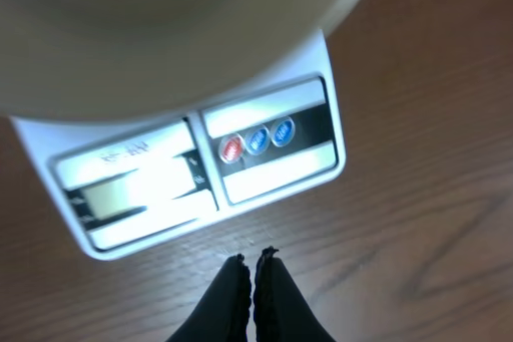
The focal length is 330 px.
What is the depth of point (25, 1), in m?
0.116
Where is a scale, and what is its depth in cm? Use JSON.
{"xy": [154, 177], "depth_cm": 16.2}
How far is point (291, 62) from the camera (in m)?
0.163
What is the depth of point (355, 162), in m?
0.205
